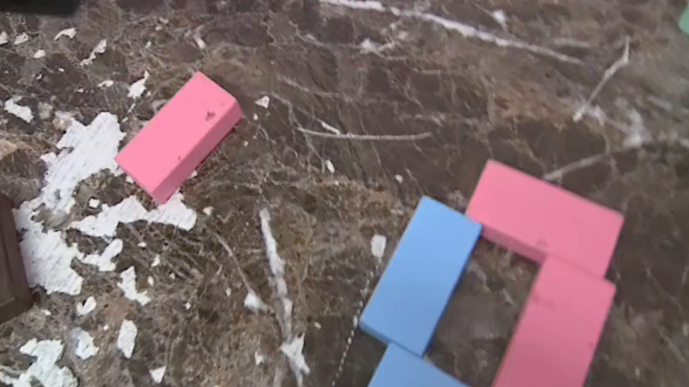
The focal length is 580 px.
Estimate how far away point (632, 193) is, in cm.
26.3
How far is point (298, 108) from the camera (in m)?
0.30
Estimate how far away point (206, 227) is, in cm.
27.9
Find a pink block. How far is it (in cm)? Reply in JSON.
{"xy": [173, 143], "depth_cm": 28.2}
